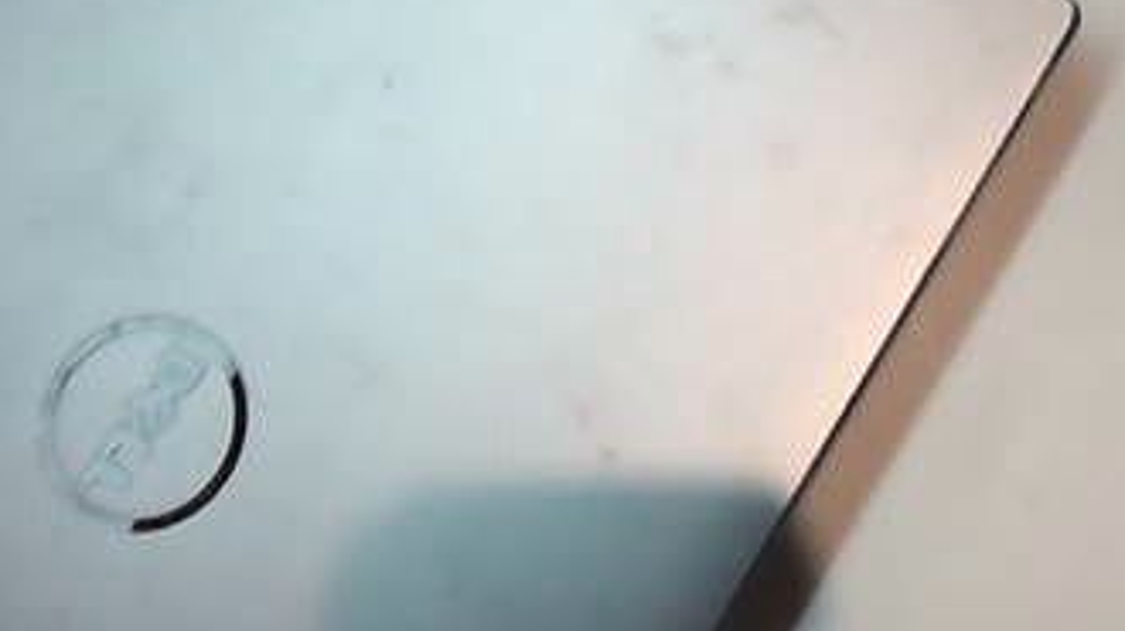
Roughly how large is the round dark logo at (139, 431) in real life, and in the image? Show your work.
Real span ~ 3.9 cm
Edges: (98, 513), (193, 324)
Apparent span = sqrt((193 - 98)**2 + (513 - 324)**2) = 212 px
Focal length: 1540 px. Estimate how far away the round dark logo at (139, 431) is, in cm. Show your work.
Depth = focal length * real span / apparent span = 1540 * 3.9 / 212 = 28.3 cm
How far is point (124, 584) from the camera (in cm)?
28.8
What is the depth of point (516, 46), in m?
0.303
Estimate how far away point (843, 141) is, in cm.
29.5
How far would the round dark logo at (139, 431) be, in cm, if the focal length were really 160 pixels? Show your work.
Depth = focal length * real span / apparent span = 160 * 3.9 / 212 = 2.9 cm
